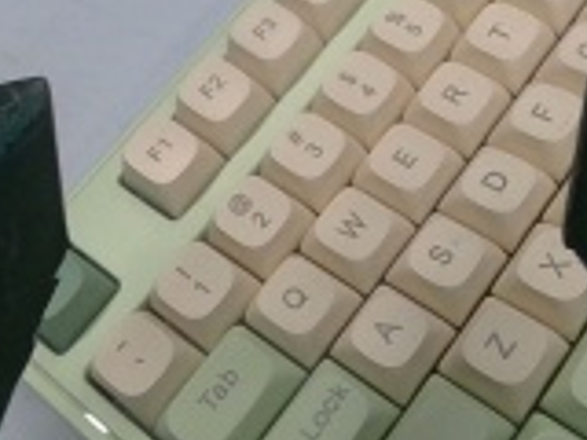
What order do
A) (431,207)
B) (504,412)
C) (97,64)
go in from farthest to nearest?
(97,64)
(431,207)
(504,412)

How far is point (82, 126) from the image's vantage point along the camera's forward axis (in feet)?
0.784

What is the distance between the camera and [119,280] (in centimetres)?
17.5

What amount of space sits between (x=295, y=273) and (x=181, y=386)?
0.105ft

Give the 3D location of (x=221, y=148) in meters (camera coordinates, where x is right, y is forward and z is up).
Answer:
(-0.017, 0.182, 0.017)

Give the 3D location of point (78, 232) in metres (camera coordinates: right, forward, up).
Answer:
(-0.050, 0.183, -0.003)

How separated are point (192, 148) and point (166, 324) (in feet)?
0.129

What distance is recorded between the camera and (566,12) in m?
0.179

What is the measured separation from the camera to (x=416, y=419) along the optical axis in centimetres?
14.5

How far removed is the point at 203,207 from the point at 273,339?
3.6 centimetres

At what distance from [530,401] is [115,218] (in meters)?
0.097

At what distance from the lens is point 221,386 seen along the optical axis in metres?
0.154

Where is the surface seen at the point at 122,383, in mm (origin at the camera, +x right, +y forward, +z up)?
(-34, 157, -32)

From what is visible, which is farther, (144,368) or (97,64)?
(97,64)

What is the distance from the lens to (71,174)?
23.2 centimetres

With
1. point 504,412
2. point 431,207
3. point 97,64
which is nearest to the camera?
point 504,412

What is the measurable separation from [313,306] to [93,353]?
0.048 metres

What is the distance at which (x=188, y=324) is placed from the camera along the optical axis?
161 millimetres

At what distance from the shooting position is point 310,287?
0.526ft

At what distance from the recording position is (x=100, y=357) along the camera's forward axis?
159mm

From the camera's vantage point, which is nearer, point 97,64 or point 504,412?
point 504,412

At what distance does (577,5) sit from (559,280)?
69mm
